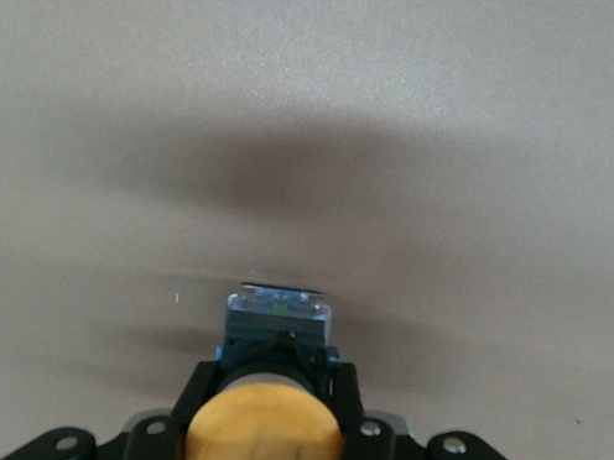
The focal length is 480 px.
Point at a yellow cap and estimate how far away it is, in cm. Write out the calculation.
Location: (264, 442)
Edge pixels: (186, 447), (341, 447)
Apparent size = 341 - 186 = 155 px
Actual size ≈ 3.7 cm
Distance from the camera = focal length × actual size / apparent size = 480 × 3.7 / 155 = 11.5 cm
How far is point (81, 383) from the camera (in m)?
0.195
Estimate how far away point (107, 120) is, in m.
0.173
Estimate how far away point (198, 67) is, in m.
0.169
